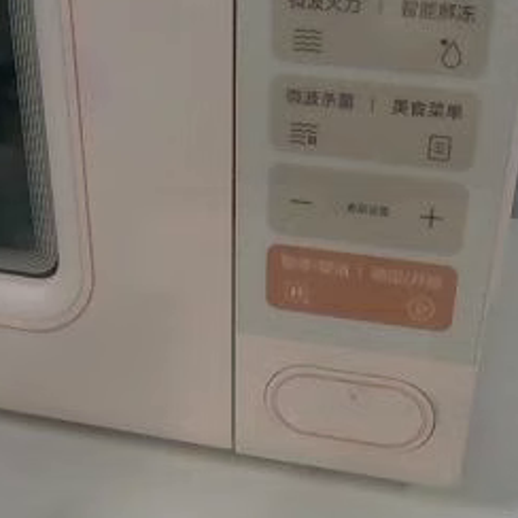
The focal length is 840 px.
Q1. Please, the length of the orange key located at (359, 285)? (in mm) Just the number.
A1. 58

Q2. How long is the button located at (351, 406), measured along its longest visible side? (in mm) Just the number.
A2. 58

